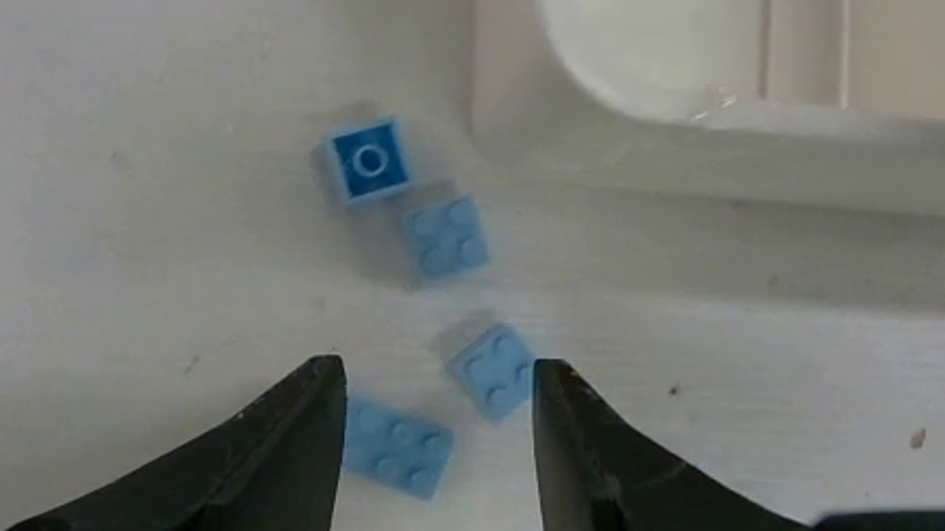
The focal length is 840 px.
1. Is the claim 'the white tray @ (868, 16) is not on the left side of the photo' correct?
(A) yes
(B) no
(A) yes
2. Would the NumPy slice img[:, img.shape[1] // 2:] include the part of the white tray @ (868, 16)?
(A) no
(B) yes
(B) yes
